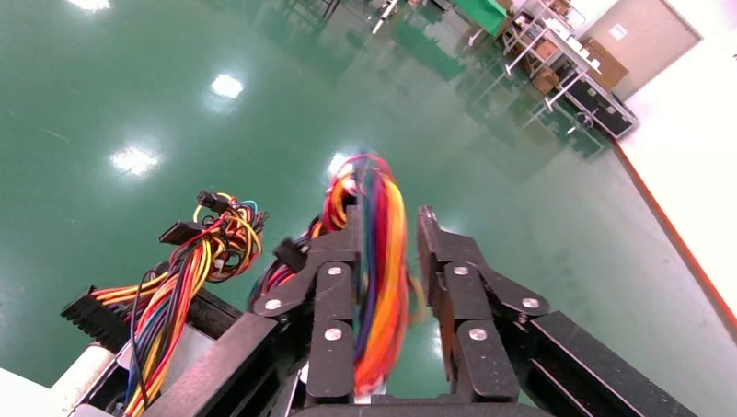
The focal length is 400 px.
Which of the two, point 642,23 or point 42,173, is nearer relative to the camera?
point 42,173

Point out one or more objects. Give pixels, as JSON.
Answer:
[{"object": "wire band", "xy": [379, 295]}]

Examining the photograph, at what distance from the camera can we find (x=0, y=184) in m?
1.113

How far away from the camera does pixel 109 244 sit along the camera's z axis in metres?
1.194

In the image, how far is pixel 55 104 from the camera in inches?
53.47

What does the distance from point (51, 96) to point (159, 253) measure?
2.260 feet

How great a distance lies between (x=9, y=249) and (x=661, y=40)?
21.888ft

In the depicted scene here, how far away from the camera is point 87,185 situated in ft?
4.145

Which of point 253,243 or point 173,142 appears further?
point 173,142

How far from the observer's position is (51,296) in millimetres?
1032

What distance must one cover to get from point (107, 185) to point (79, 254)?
0.272 metres

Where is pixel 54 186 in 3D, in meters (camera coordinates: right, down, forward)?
(-0.959, -0.067, 1.201)

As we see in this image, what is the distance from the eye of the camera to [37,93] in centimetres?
134.0

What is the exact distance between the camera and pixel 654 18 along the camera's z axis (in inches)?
200.26

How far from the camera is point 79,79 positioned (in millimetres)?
1476

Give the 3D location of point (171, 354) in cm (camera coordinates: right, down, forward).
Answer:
(-9.6, 7.1, 19.1)

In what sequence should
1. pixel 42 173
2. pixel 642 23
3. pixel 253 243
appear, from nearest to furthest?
pixel 253 243 → pixel 42 173 → pixel 642 23

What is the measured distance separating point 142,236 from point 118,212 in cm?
11.0
